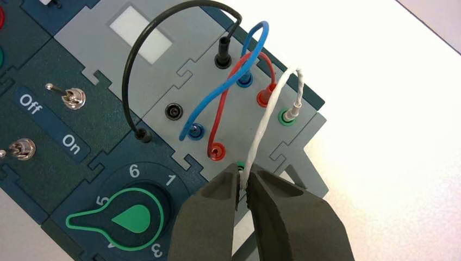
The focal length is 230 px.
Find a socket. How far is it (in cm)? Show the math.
Pixel: (174, 111)
Edge pixels: (164, 111), (182, 111)
Span in pixels = 182 − 164 = 18 px
Physical span ≈ 1.4 cm
Distance = focal length × physical span / span in pixels = 230 × 1.4 / 18 = 17.9 cm
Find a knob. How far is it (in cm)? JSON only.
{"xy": [122, 219], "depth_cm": 15.3}
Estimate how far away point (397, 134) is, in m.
0.276
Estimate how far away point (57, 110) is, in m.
0.179
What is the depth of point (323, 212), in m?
0.076
